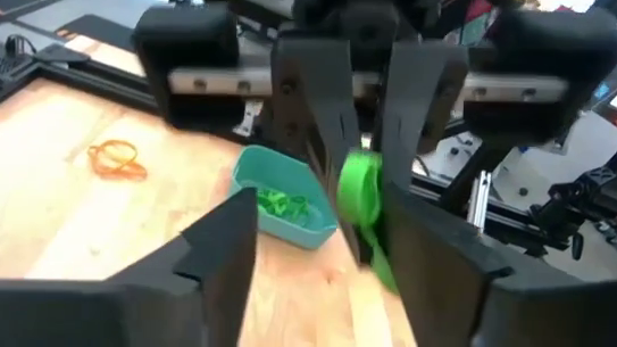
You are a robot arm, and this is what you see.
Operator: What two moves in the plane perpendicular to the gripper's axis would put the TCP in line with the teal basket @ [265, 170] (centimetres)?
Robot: left 4.0 cm, then down 15.8 cm
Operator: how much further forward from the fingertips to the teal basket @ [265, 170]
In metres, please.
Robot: 0.389 m
